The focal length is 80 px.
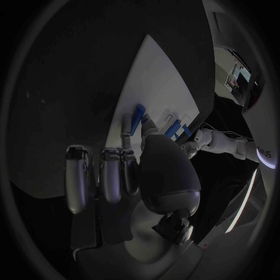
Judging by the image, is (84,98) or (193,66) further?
(193,66)

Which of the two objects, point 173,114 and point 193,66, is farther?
point 173,114

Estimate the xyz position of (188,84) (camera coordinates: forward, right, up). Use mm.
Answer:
(144, 119, 103)

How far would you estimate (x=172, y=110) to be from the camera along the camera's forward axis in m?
0.183

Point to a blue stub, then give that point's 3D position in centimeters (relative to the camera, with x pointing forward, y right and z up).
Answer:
(139,116), at (12.3, 0.3, 2.9)

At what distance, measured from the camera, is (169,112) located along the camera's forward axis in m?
0.184

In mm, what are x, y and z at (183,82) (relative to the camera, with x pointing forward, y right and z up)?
(133, 98, 97)

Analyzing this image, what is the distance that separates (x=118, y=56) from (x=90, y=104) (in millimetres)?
58

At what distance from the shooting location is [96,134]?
0.419 feet

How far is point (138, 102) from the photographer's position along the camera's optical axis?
0.393 feet

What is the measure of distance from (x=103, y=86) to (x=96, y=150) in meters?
0.114

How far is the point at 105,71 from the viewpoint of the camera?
0.230 feet

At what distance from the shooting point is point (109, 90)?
0.289ft

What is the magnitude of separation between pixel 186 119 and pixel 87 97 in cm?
30.3

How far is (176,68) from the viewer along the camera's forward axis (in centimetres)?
10.2

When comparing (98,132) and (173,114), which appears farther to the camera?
(173,114)

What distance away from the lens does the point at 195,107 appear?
24.4cm

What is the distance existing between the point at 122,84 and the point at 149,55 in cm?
4.6
